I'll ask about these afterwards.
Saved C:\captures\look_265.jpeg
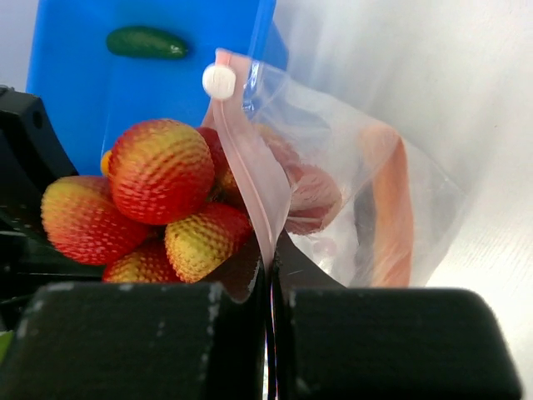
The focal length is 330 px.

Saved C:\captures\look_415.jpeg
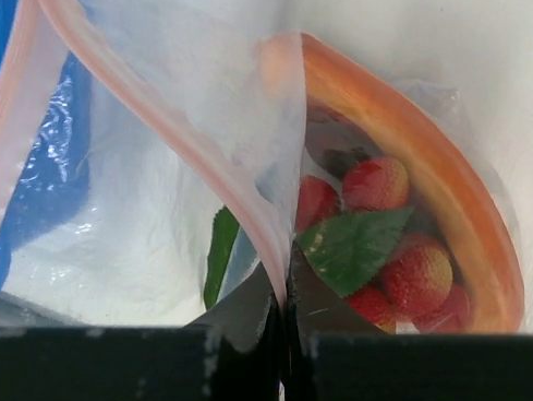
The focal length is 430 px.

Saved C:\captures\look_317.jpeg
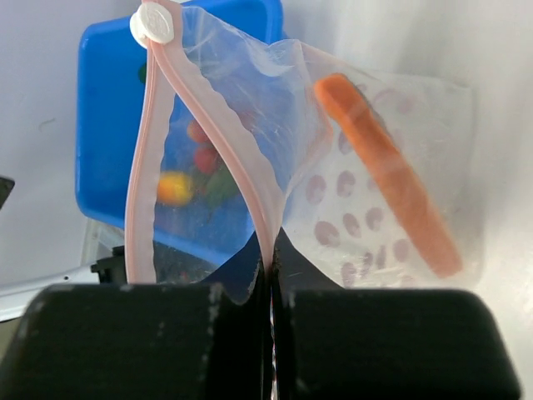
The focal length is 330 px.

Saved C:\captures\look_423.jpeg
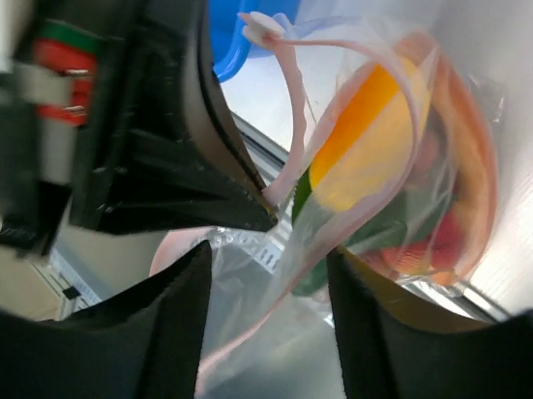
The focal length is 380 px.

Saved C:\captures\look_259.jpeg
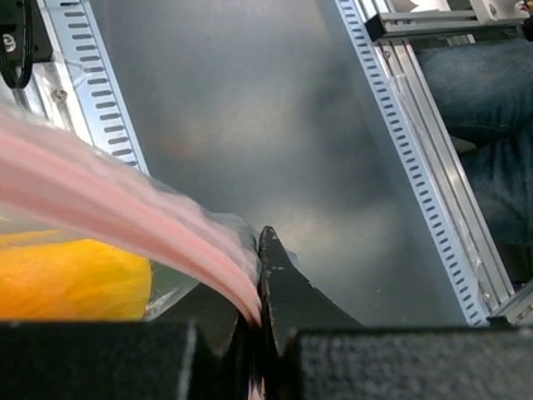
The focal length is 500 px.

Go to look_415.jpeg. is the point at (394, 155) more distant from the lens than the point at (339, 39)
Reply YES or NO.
NO.
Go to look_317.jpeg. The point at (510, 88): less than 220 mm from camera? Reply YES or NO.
NO.
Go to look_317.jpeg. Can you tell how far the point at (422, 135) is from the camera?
It's 376 mm away.
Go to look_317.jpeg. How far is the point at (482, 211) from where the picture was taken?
Maybe 351 mm.
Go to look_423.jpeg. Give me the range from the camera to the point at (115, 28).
Roughly 84 mm.
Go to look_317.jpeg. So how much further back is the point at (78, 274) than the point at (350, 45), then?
115 mm.
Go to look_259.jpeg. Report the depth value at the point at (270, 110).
It's about 540 mm away.
